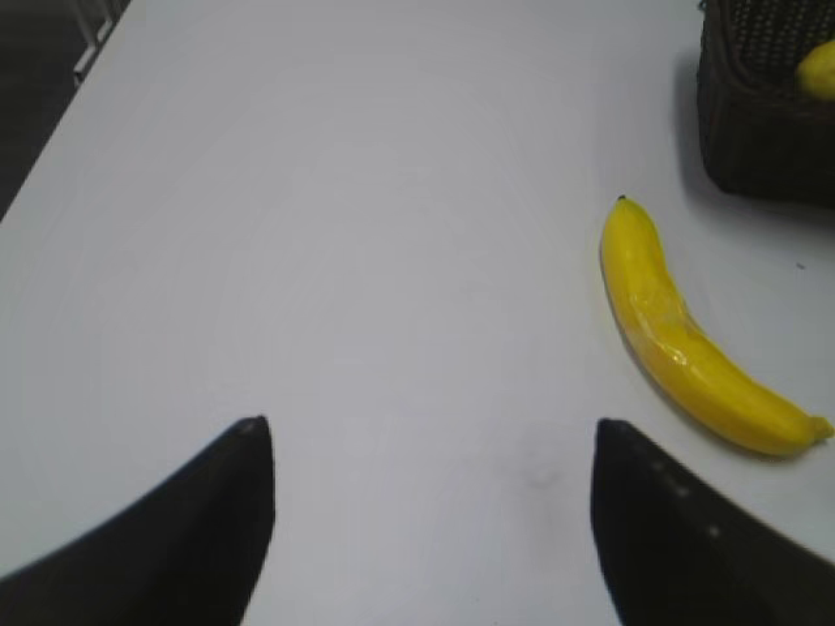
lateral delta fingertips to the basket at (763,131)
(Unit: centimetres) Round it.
22 centimetres to the right.

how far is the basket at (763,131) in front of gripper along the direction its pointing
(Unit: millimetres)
324 millimetres.

